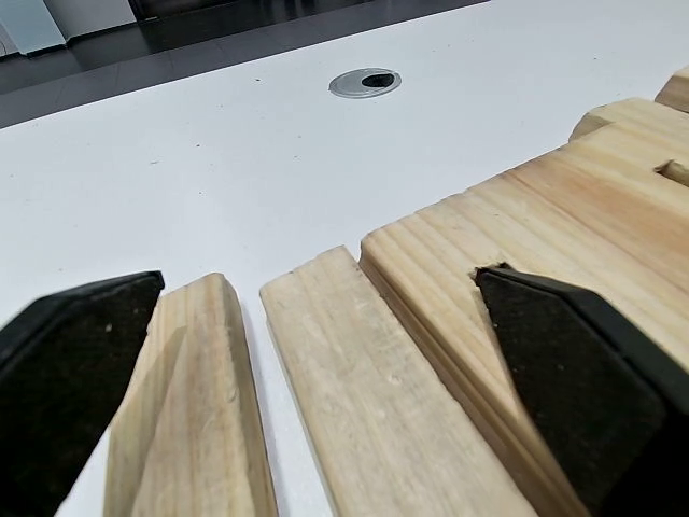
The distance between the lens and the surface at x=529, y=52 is 32.5 cm.
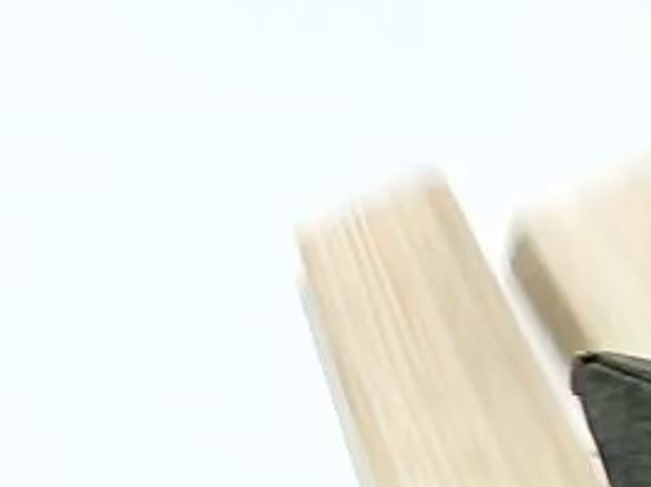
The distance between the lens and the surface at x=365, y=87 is 21.4 cm.
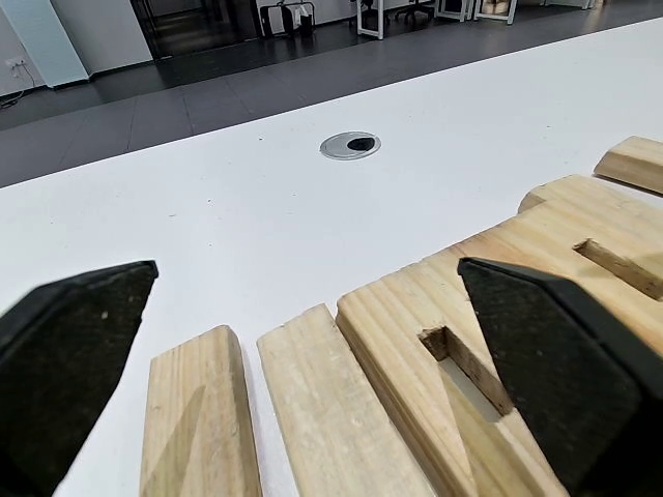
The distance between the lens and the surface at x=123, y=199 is 32.1 cm.
